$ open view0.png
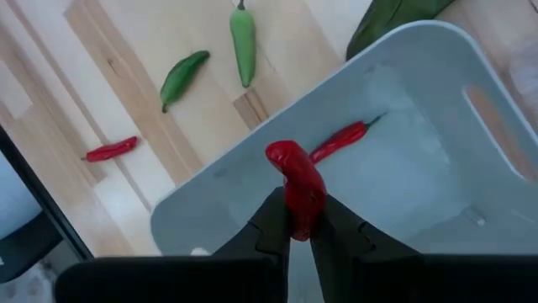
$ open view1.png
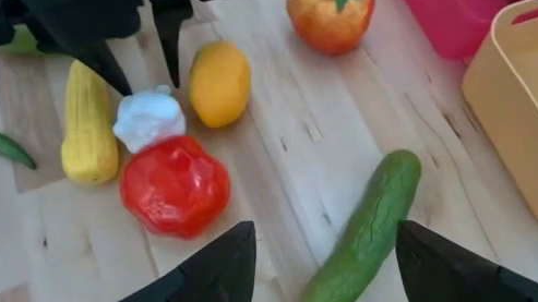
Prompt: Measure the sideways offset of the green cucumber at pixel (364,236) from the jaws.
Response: 4.2 cm right

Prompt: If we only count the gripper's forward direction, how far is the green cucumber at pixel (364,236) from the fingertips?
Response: 13.7 cm

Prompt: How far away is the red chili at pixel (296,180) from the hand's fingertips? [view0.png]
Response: 2.6 cm

